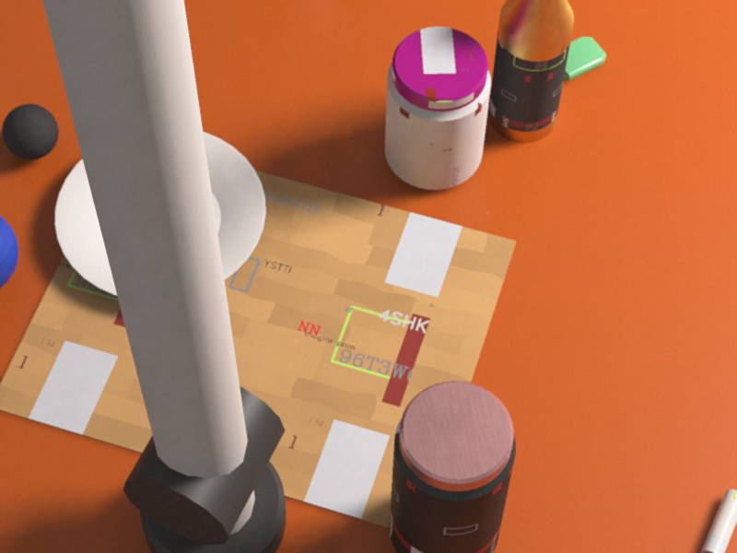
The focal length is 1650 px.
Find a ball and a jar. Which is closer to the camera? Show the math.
Ball: at (29, 132), depth ≈ 123.9 cm
Jar: at (450, 470), depth ≈ 96.9 cm
Compare the depths: 96.9 < 123.9
Closer to the camera: jar
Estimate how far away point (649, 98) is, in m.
1.31
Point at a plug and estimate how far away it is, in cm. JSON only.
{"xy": [583, 57], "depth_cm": 132.0}
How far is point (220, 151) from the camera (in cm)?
125.9
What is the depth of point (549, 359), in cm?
118.6
